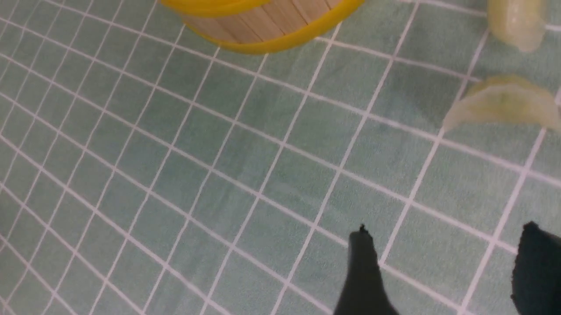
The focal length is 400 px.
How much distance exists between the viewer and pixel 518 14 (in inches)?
8.60

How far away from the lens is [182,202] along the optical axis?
315 mm

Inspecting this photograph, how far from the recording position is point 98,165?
14.44 inches

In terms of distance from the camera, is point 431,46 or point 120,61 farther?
point 120,61

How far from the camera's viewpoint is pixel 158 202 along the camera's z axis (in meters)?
0.33

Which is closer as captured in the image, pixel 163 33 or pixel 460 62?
pixel 460 62

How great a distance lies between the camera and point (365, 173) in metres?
0.26

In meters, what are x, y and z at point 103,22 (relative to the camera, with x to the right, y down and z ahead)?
(-0.190, -0.146, 0.410)

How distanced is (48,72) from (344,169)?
0.36 metres

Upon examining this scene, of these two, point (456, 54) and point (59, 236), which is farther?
point (59, 236)

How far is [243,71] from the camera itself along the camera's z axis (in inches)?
12.49

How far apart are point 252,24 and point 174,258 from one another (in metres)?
0.18

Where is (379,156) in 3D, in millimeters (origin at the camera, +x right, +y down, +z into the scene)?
(58, -5, 254)

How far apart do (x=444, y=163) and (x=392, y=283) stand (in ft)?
0.25

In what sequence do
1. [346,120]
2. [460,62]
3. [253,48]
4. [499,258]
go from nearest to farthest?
[499,258], [460,62], [346,120], [253,48]

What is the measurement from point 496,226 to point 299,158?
0.419ft

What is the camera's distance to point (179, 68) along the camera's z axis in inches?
13.74

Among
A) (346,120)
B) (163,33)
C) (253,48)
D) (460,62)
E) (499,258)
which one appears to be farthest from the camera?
(163,33)

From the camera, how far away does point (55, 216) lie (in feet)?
1.24

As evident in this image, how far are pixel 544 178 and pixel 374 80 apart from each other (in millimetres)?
115

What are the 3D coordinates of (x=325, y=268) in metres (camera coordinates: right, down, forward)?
(0.024, 0.066, 0.253)

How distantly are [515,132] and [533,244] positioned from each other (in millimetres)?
148

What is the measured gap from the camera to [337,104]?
0.28m
